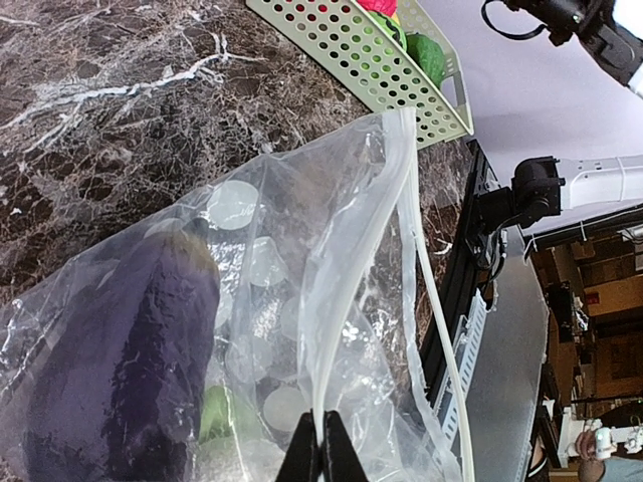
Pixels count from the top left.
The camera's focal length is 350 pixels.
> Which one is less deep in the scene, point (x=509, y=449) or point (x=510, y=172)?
point (x=509, y=449)
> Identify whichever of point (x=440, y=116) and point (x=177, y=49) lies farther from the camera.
point (x=440, y=116)
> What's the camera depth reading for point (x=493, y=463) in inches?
16.1
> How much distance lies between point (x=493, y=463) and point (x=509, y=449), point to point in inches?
3.4
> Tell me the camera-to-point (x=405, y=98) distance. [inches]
13.4
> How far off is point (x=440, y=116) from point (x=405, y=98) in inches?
1.8
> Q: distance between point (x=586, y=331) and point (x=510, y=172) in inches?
151.6
